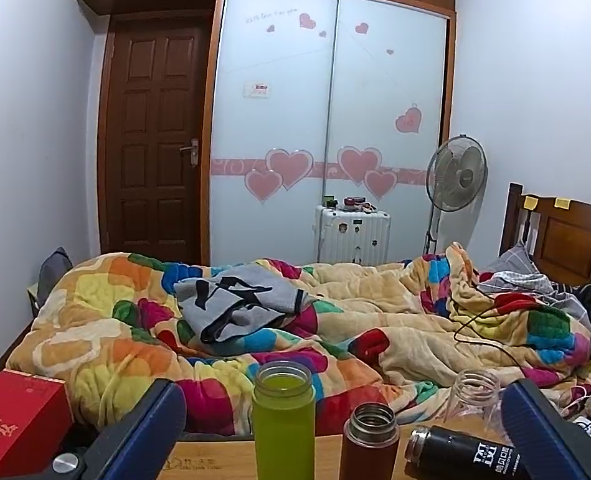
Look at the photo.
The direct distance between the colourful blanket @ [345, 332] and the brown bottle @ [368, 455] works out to sixty-one centimetres.
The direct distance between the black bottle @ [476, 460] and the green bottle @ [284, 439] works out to twenty-four centimetres.
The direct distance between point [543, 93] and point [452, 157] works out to sixty-one centimetres.
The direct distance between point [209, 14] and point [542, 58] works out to two hundred thirty centimetres.
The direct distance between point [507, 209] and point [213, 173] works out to one hundred sixty-nine centimetres.
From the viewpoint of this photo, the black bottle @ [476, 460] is thirty-six centimetres away.
